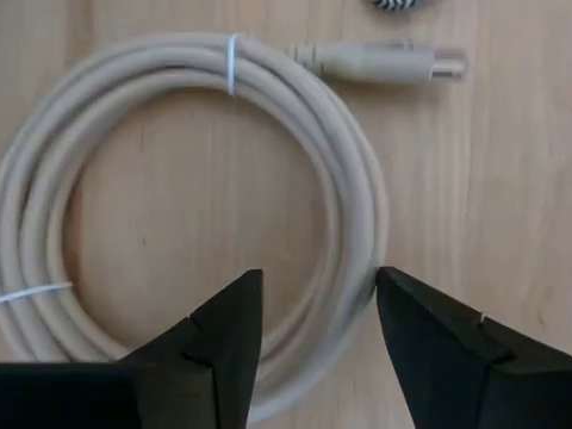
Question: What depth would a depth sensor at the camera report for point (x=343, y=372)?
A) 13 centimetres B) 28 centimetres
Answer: A

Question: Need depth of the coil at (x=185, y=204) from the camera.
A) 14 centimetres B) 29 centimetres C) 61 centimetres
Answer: A

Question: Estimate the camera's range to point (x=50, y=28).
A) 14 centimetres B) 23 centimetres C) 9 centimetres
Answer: A

